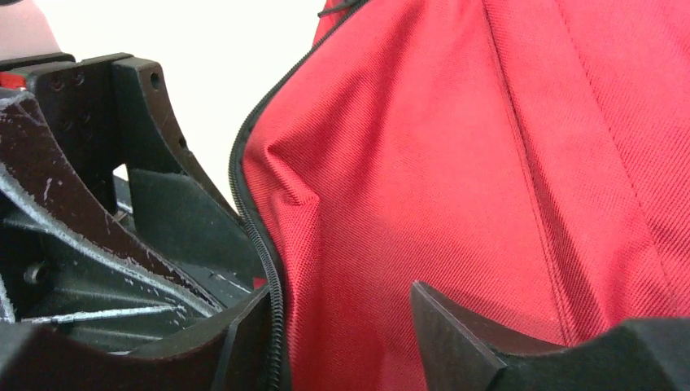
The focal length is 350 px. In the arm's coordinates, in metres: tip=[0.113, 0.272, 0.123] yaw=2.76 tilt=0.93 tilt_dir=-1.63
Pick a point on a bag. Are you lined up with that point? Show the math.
Bag: pixel (460, 152)
Going straight down, the gripper lands at: (366, 281)
Error right in the image ≈ 0.045 m
Error up in the image ≈ 0.061 m
Image right, in the arm's axes = (cos(yaw), sin(yaw)) = (cos(2.76), sin(2.76)) = (-0.928, 0.372)
Image up, in the arm's axes = (-sin(yaw), cos(yaw)) = (-0.372, -0.928)
Move = error right × image right + error up × image up = 0.045 × (-0.928, 0.372) + 0.061 × (-0.372, -0.928) = (-0.064, -0.040) m
Target = tip + move = (0.113, 0.272) + (-0.064, -0.040) = (0.049, 0.232) m
Distance to move = √((-0.064)² + (-0.040)²) = 0.075 m
Lined up (within 0.02 m)? 0.075 ≥ 0.02, so no
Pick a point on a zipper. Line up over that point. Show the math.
Zipper: pixel (245, 205)
Going straight down, the gripper lands at: (366, 281)
Error right in the image ≈ -0.041 m
Error up in the image ≈ 0.034 m
Image right, in the arm's axes = (cos(yaw), sin(yaw)) = (cos(2.76), sin(2.76)) = (-0.928, 0.372)
Image up, in the arm's axes = (-sin(yaw), cos(yaw)) = (-0.372, -0.928)
Move = error right × image right + error up × image up = -0.041 × (-0.928, 0.372) + 0.034 × (-0.372, -0.928) = (0.025, -0.047) m
Target = tip + move = (0.113, 0.272) + (0.025, -0.047) = (0.138, 0.225) m
Distance to move = √(0.025² + (-0.047)²) = 0.053 m
Lined up already (within 0.02 m)? 0.053 ≥ 0.02, so no
